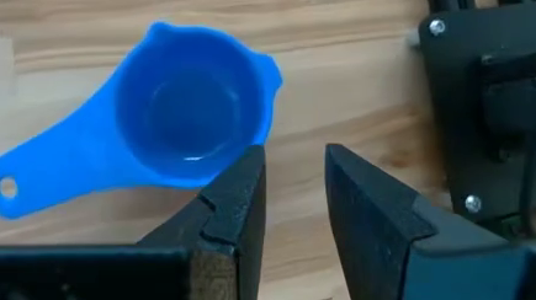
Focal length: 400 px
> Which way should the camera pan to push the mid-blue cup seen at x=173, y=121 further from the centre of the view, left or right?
right
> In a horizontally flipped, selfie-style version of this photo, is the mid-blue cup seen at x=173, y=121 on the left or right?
right
